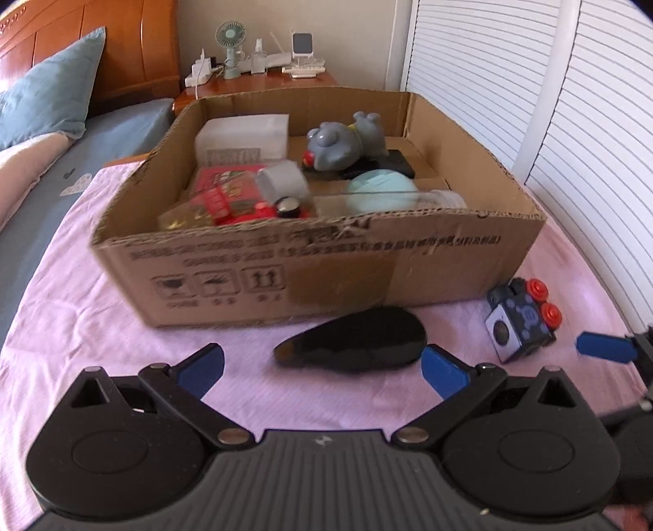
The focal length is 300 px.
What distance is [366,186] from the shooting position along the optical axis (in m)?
0.210

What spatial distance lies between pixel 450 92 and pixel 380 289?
87.5cm

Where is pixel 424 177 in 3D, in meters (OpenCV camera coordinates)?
(0.097, -0.092, 0.268)

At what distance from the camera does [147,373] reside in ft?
0.274

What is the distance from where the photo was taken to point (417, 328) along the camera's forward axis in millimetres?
160

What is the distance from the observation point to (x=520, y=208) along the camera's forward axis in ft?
0.525

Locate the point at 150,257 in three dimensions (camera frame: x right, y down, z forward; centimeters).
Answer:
(-7.9, -0.8, 12.4)

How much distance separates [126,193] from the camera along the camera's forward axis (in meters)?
0.146

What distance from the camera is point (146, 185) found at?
17.1 cm

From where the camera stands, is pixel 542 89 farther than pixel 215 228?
Yes

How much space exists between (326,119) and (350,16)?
0.941 metres

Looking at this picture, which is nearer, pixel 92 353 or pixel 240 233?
pixel 240 233

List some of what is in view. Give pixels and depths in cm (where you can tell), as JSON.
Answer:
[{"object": "cardboard box", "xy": [253, 262], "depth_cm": 13.6}, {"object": "blue pillow", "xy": [49, 90]}, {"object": "small fan", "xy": [231, 45], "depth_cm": 72.5}]

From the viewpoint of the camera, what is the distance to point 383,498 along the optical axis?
41 millimetres

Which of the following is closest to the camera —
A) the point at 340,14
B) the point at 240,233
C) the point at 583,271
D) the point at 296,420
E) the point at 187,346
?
the point at 240,233

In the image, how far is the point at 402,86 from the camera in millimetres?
1034

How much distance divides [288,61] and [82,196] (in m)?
0.859

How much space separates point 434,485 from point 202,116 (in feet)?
1.146
